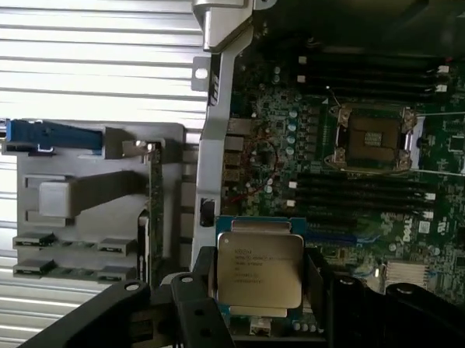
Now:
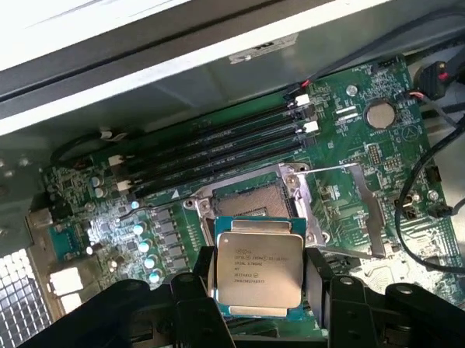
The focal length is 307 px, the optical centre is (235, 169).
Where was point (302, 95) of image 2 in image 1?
[445, 66]
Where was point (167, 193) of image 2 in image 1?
[320, 98]
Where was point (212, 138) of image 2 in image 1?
[367, 73]
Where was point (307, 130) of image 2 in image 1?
[437, 90]
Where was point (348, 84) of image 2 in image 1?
out of view
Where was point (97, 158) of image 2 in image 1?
[283, 55]
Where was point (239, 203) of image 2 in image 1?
[366, 123]
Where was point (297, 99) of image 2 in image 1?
[440, 67]
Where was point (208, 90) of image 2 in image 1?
[411, 32]
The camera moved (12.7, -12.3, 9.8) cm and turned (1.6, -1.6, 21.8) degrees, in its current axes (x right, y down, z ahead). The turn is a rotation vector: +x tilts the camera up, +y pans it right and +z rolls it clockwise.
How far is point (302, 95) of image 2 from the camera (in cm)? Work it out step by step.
Match in image 1: (445, 66)
Lens distortion: small
Corrected for the turn = (445, 66) rotated by (-1.6, 1.6, -21.8) degrees = (403, 1)
Disparity in x = 403 - 302 = 101 px
Pixels from centre = 403 - 235 = 168 px
Depth = (focal length * move right - pixels from centre * move ahead) / disparity = (307 * 12.7 - 168 * 9.8) / 101 = (3898.9 - 1646.4) / 101 = 2252.5 / 101 = 22.3 cm
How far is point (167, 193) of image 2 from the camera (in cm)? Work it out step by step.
Match in image 1: (320, 98)
Lens distortion: small
Corrected for the turn = (320, 98) rotated by (-1.6, 1.6, -21.8) degrees = (297, 78)
Disparity in x = 297 - 167 = 130 px
Pixels from centre = 297 - 235 = 62 px
Depth = (focal length * move right - pixels from centre * move ahead) / disparity = (307 * 12.7 - 62 * 9.8) / 130 = (3898.9 - 607.6) / 130 = 3291.3 / 130 = 25.3 cm
